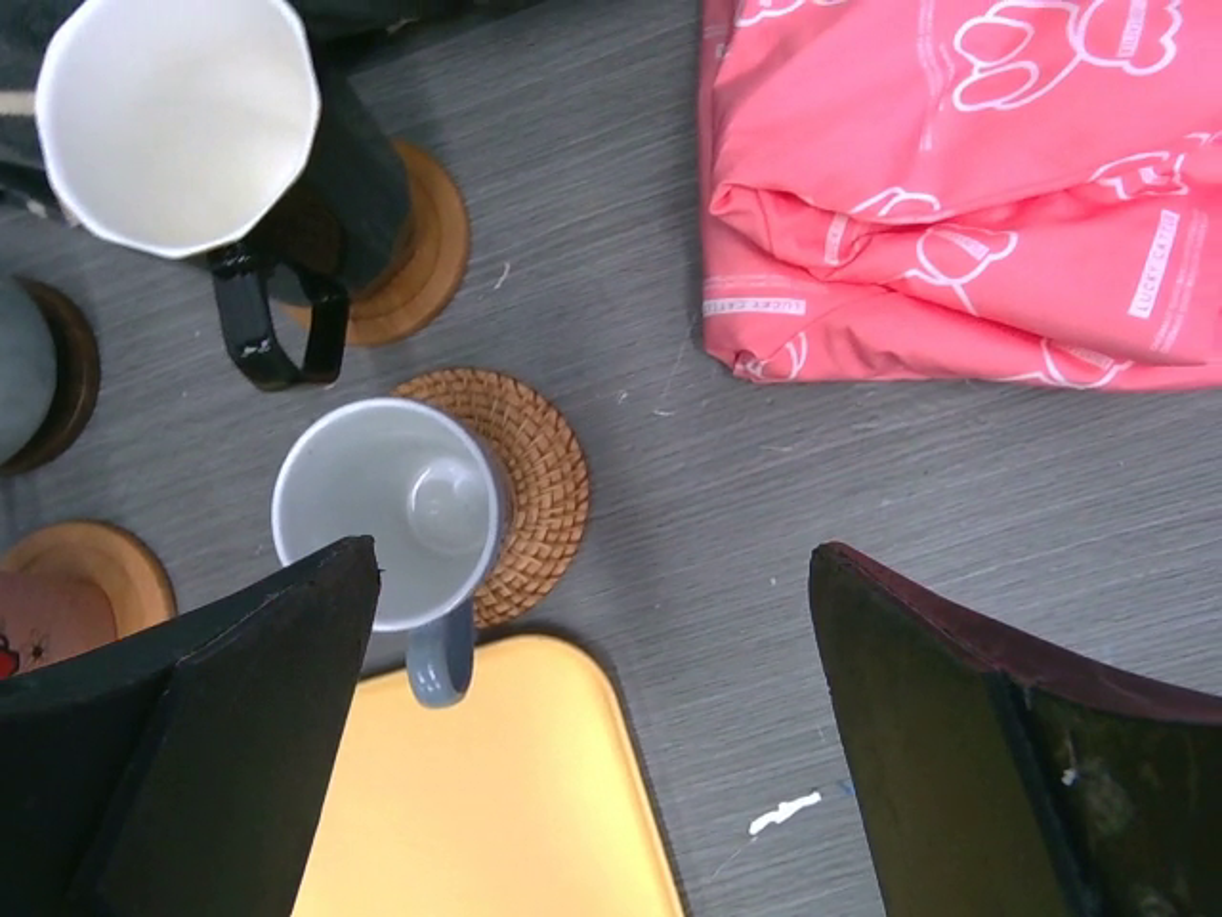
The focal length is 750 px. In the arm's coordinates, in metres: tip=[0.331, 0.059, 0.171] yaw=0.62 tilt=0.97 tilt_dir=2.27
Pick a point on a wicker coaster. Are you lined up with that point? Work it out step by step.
Wicker coaster: pixel (531, 438)
Where the gripper would land, going straight down: (636, 545)
Gap right in the picture ≈ -0.042 m
Gap up in the picture ≈ 0.043 m
Picture right, in the arm's axes = (cos(yaw), sin(yaw)) = (cos(0.62), sin(0.62)) = (0.814, 0.581)
Picture up, in the arm's axes = (-sin(yaw), cos(yaw)) = (-0.581, 0.814)
Move = gap right · picture right + gap up · picture up = -0.042 · (0.814, 0.581) + 0.043 · (-0.581, 0.814) = (-0.059, 0.011) m
Target = tip + move = (0.331, 0.059) + (-0.059, 0.011) = (0.272, 0.070) m
Length of the move = √((-0.059)² + 0.011²) = 0.060 m
Lined up (within 0.02 m)? 0.060 ≥ 0.02, so no
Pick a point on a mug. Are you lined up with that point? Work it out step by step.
Mug: pixel (197, 132)
Where the gripper would land, going straight down: (636, 545)
Gap right in the picture ≈ -0.133 m
Gap up in the picture ≈ 0.131 m
Picture right, in the arm's axes = (cos(yaw), sin(yaw)) = (cos(0.62), sin(0.62)) = (0.814, 0.581)
Picture up, in the arm's axes = (-sin(yaw), cos(yaw)) = (-0.581, 0.814)
Move = gap right · picture right + gap up · picture up = -0.133 · (0.814, 0.581) + 0.131 · (-0.581, 0.814) = (-0.184, 0.029) m
Target = tip + move = (0.331, 0.059) + (-0.184, 0.029) = (0.147, 0.088) m
Length of the move = √((-0.184)² + 0.029²) = 0.186 m
Lined up (within 0.02 m)? 0.186 ≥ 0.02, so no
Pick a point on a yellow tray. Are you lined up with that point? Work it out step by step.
Yellow tray: pixel (499, 803)
Where the gripper would land, going straight down: (636, 545)
Gap right in the picture ≈ -0.056 m
Gap up in the picture ≈ -0.105 m
Picture right, in the arm's axes = (cos(yaw), sin(yaw)) = (cos(0.62), sin(0.62)) = (0.814, 0.581)
Picture up, in the arm's axes = (-sin(yaw), cos(yaw)) = (-0.581, 0.814)
Move = gap right · picture right + gap up · picture up = -0.056 · (0.814, 0.581) + (-0.105) · (-0.581, 0.814) = (0.015, -0.118) m
Target = tip + move = (0.331, 0.059) + (0.015, -0.118) = (0.346, -0.059) m
Length of the move = √(0.015² + (-0.118)²) = 0.119 m
Lined up (within 0.02 m)? 0.119 ≥ 0.02, so no
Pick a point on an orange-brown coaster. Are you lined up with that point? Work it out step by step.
Orange-brown coaster: pixel (413, 297)
Where the gripper would land, going straight down: (636, 545)
Gap right in the picture ≈ -0.092 m
Gap up in the picture ≈ 0.103 m
Picture right, in the arm's axes = (cos(yaw), sin(yaw)) = (cos(0.62), sin(0.62)) = (0.814, 0.581)
Picture up, in the arm's axes = (-sin(yaw), cos(yaw)) = (-0.581, 0.814)
Move = gap right · picture right + gap up · picture up = -0.092 · (0.814, 0.581) + 0.103 · (-0.581, 0.814) = (-0.135, 0.030) m
Target = tip + move = (0.331, 0.059) + (-0.135, 0.030) = (0.196, 0.089) m
Length of the move = √((-0.135)² + 0.030²) = 0.138 m
Lined up (within 0.02 m)? 0.138 ≥ 0.02, so no
